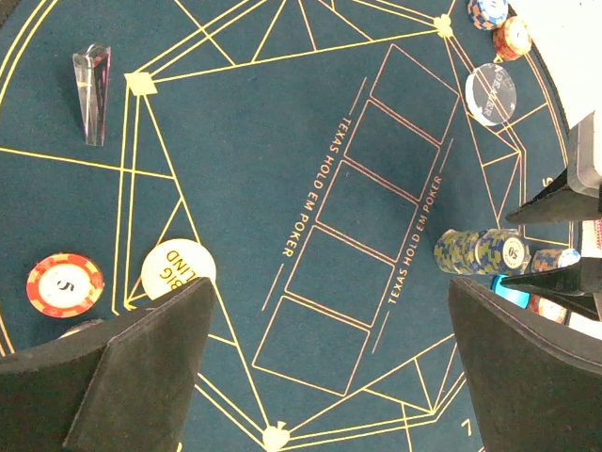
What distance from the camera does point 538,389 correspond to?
79 mm

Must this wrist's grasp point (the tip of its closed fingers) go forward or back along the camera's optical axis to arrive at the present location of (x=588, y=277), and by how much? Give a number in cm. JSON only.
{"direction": "forward", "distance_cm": 7.4}

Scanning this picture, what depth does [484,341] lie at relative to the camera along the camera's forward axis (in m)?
0.109

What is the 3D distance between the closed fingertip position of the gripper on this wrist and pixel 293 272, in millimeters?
185

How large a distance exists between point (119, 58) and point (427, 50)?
0.272 m

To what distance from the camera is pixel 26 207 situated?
0.274 metres

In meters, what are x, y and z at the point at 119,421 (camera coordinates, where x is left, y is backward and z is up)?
(0.038, -0.088, -0.041)

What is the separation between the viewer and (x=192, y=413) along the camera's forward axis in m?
0.302

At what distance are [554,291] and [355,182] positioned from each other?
178mm

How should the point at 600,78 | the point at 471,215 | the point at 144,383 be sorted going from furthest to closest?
the point at 600,78, the point at 471,215, the point at 144,383

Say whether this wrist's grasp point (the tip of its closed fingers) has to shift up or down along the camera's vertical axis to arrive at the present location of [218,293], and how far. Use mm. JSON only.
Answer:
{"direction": "down", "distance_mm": 31}

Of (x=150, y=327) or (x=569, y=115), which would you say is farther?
(x=569, y=115)

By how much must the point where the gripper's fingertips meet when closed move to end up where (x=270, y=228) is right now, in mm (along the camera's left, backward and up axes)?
(36, -178, 18)

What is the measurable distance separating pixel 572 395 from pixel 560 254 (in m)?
0.397

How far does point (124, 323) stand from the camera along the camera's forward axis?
0.101m

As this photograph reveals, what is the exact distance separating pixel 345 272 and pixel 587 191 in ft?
0.635

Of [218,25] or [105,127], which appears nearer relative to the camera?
[105,127]

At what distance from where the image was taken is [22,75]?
10.88 inches

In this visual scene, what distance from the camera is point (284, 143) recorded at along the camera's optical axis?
1.094 ft

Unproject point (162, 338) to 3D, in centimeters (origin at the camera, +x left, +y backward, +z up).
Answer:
(3.6, -10.8, -2.9)

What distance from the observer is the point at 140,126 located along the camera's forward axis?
0.298 metres

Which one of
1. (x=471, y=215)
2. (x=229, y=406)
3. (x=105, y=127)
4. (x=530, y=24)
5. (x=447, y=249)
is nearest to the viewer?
(x=105, y=127)

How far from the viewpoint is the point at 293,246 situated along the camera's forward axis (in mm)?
333

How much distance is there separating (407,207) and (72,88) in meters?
0.277

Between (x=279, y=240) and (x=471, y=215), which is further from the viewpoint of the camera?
(x=471, y=215)

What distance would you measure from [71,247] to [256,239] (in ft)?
0.409

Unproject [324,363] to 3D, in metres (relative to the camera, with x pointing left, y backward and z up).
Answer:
(-0.020, -0.338, -0.116)
